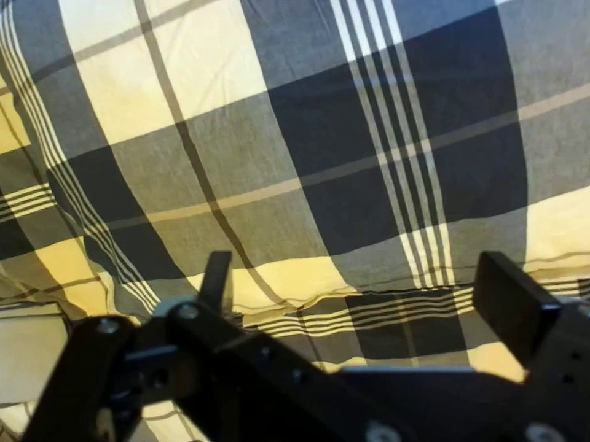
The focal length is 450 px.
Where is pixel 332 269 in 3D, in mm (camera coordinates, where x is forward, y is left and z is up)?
(410, -33, -44)

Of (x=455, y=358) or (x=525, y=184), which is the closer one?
(x=525, y=184)

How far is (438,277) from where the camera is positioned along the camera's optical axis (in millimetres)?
444

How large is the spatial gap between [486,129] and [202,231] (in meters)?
0.244

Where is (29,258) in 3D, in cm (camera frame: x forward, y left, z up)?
(73.0, 44.5, -6.3)

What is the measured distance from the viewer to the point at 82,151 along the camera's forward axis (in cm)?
40.2

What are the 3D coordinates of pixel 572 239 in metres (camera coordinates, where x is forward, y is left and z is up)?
(0.370, -0.218, -0.015)

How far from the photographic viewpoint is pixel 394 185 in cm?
34.9

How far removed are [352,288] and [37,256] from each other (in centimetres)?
56.3

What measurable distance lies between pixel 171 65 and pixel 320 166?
13.9 cm

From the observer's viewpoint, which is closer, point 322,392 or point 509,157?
point 322,392

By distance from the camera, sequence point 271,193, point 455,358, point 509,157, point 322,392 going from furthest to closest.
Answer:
point 455,358
point 271,193
point 509,157
point 322,392

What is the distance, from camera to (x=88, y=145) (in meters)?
0.396

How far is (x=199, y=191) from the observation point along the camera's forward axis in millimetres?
382

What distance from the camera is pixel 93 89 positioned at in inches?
14.63

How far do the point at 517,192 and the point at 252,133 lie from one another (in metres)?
0.203

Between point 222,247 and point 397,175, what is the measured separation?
0.557ft

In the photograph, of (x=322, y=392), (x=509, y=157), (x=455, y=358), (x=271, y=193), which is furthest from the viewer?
(x=455, y=358)

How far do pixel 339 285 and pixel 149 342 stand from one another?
33.3 centimetres

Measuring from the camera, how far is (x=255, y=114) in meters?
0.340

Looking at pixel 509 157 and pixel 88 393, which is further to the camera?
pixel 509 157

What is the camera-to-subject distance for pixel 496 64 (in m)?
0.304

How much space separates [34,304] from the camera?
2.572 feet
